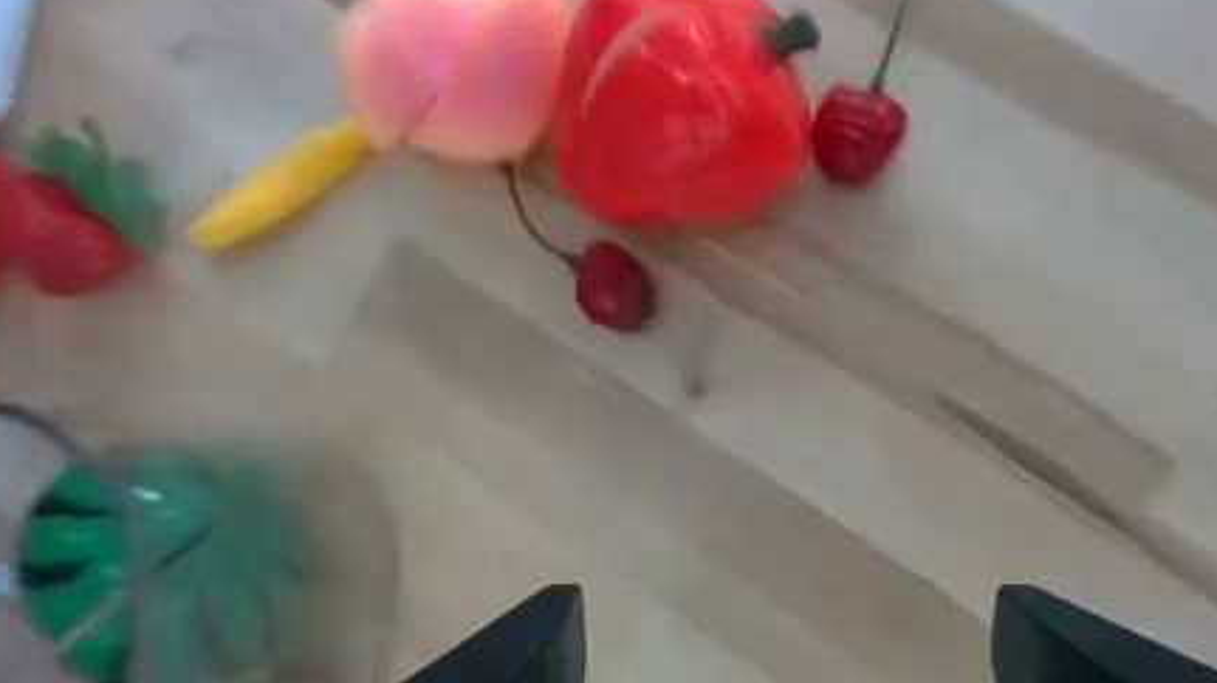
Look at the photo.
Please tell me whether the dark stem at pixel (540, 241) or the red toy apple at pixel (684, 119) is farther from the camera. The dark stem is more distant.
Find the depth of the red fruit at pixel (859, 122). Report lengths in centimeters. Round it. I'd say 22 centimeters.
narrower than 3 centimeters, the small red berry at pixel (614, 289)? Yep
